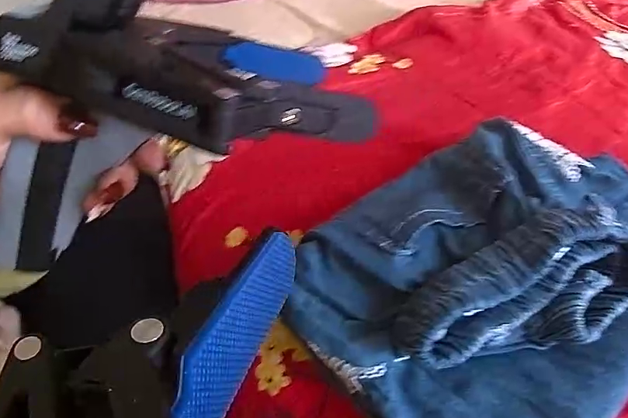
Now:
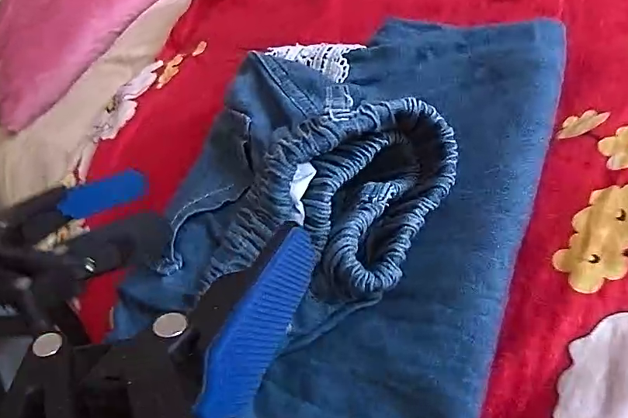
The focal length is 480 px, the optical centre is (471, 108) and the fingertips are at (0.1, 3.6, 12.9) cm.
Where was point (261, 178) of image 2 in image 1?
[534, 232]
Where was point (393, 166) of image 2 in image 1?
[605, 265]
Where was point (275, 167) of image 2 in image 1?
[556, 232]
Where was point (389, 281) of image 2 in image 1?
[590, 339]
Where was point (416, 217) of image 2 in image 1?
[620, 307]
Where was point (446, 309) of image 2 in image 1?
[606, 372]
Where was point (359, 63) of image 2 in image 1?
[586, 177]
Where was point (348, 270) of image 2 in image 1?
[573, 321]
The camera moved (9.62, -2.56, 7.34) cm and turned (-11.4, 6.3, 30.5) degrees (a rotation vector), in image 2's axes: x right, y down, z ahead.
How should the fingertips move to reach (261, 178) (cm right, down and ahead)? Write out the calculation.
In image 1: (534, 232)
Lens distortion: too large to triangulate
Estimated depth ≈ 15.5 cm
Right of the camera ≈ -7.3 cm
Down from the camera ≈ 2.5 cm
From the fingertips = (right, down, depth) - fingertips = (-7.3, 2.5, 15.5) - (0.1, 3.6, 12.9) = (-7.4, -1.1, 2.6) cm
If I closed now, would that point be between the fingertips? no
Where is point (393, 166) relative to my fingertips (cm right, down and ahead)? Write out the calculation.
In image 1: (605, 265)
Lens distortion: too large to triangulate
Estimated depth ≈ 17.5 cm
Right of the camera = (x - centre x) * depth / focal length = (393 - 471) * 17.5 / 480 = -2.8 cm
Down from the camera = (y - centre y) * depth / focal length = (166 - 108) * 17.5 / 480 = 2.1 cm
From the fingertips = (right, down, depth) - fingertips = (-2.8, 2.1, 17.5) - (0.1, 3.6, 12.9) = (-2.9, -1.5, 4.6) cm
If I closed now, would that point be between the fingertips? no
